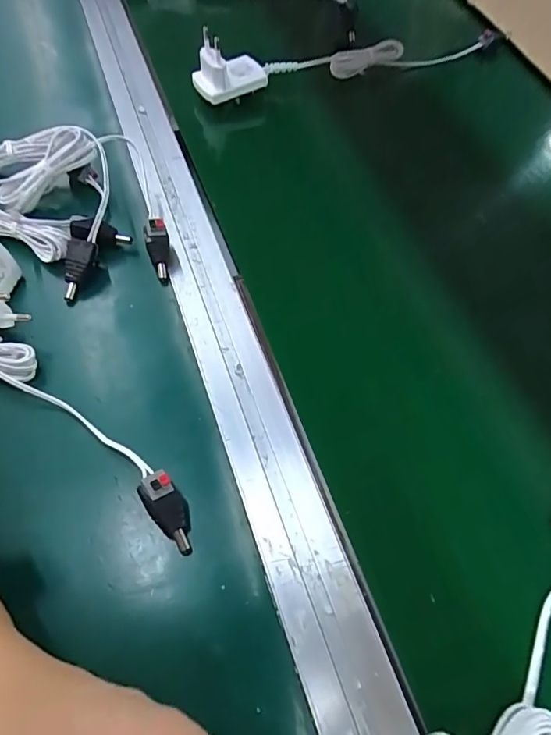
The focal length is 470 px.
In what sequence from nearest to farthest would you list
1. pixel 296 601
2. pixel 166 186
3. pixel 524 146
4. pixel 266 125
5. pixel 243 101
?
pixel 296 601 → pixel 166 186 → pixel 243 101 → pixel 266 125 → pixel 524 146

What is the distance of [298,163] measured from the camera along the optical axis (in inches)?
21.31

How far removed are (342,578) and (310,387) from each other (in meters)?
0.626

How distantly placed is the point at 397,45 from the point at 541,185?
30.4 centimetres

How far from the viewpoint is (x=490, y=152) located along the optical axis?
61.2 centimetres

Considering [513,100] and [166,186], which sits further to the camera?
[513,100]

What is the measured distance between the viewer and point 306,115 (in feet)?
1.575

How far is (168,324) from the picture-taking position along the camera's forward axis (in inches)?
11.31

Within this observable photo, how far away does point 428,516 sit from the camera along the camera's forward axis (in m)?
0.907

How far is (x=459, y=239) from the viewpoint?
705 mm

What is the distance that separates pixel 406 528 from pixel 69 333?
80.9 cm

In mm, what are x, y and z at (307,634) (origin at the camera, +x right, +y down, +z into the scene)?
(14, 122, 213)

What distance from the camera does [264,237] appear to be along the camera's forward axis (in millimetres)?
632

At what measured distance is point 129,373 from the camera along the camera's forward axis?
274 mm

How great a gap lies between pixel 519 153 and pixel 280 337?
42.4cm

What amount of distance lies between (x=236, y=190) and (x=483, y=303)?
44.9cm

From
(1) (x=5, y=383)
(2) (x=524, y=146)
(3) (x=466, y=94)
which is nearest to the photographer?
(1) (x=5, y=383)

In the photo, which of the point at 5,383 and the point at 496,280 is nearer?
the point at 5,383

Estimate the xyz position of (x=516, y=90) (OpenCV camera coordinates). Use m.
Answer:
(0.286, -0.328, 0.553)

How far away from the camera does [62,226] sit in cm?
30.9

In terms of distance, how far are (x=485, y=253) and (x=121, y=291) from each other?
0.596 metres

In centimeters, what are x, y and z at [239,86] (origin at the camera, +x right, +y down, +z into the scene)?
(-3.2, -24.6, 40.7)

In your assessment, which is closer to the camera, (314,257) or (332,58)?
(332,58)
